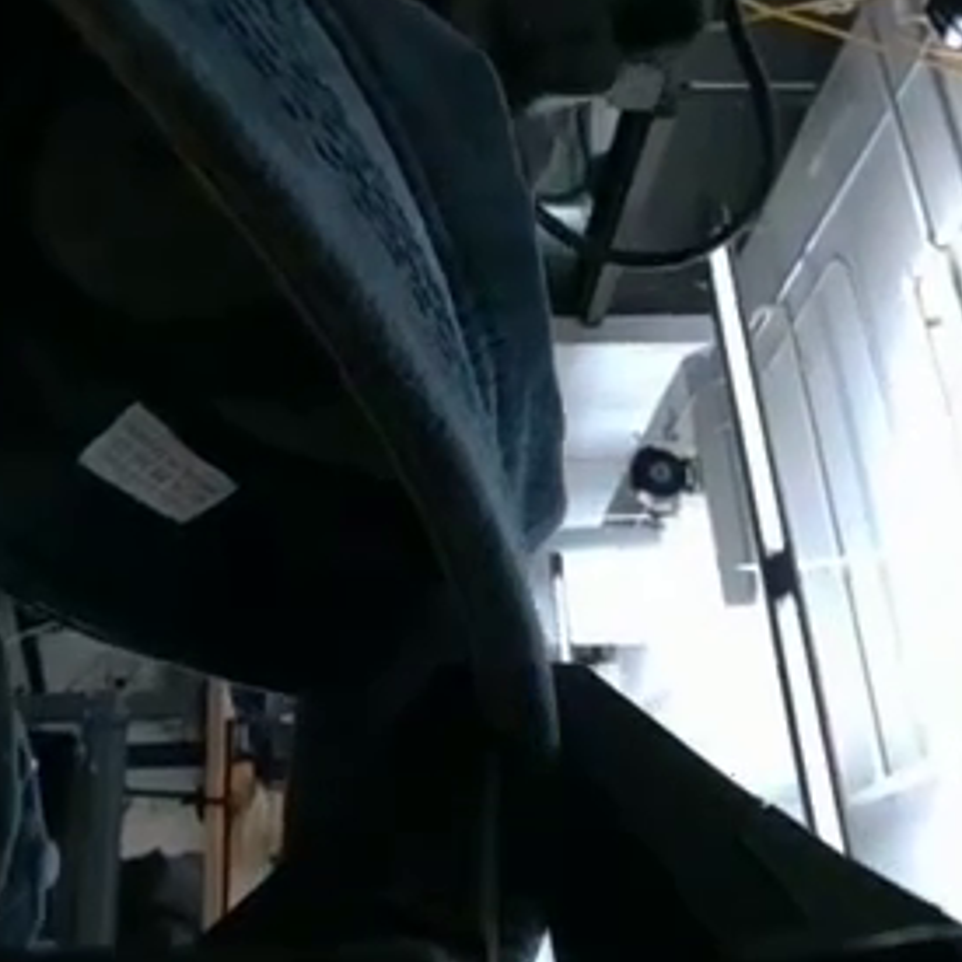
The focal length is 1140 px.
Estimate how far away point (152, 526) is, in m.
0.139
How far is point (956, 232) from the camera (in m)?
3.611
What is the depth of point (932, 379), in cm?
374.2
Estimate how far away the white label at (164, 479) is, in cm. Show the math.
Physical size ~ 1.5 cm
Edge pixels: (105, 429), (204, 513)
Size in pixels = sqrt((204 - 105)**2 + (513 - 429)**2) = 130 px
Distance = focal length * physical size / size in pixels = 1140 * 1.5 / 130 = 13.2 cm
